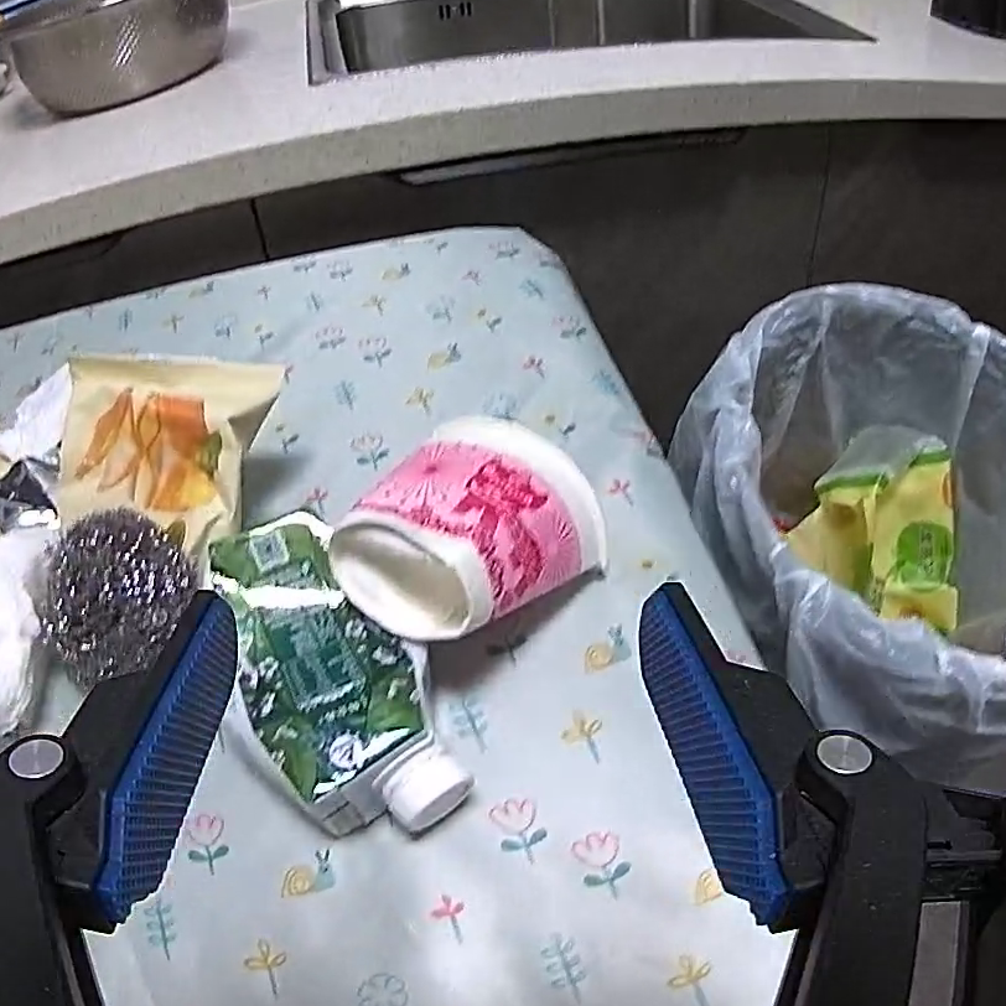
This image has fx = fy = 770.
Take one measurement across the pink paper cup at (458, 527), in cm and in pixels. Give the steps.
Physical span ≈ 9.8 cm
Edge pixels: (340, 584), (579, 470)
Span in the image = √((579 − 340)² + (584 − 470)²) = 265 px
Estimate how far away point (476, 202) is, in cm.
58.4
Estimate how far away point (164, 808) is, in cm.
7.6
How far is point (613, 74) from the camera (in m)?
0.555
